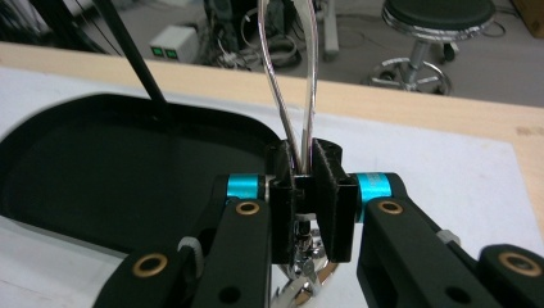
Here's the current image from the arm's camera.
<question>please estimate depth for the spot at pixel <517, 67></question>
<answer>It's about 1.35m away.</answer>
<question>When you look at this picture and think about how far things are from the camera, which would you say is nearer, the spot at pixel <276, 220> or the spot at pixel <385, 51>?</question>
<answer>The spot at pixel <276, 220> is closest.</answer>
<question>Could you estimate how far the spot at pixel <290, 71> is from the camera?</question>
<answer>About 1.43m from the camera.</answer>
